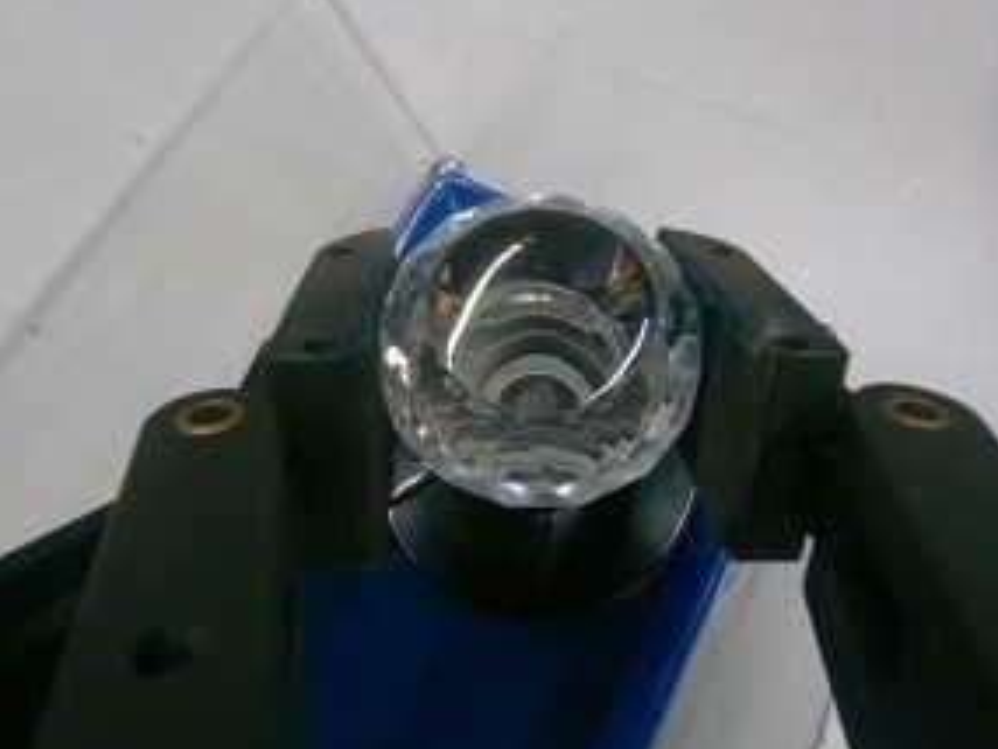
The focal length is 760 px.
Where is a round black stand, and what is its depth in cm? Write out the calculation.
Location: (541, 565)
Endpoints: (407, 552), (682, 528)
Size in pixels = √((682 − 407)² + (552 − 528)²) = 276 px
Real size ≈ 4.3 cm
Distance = focal length × real size ÷ size in pixels = 760 × 4.3 ÷ 276 = 11.8 cm
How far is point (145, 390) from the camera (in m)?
0.165
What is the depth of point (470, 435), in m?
0.089
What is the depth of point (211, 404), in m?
0.080
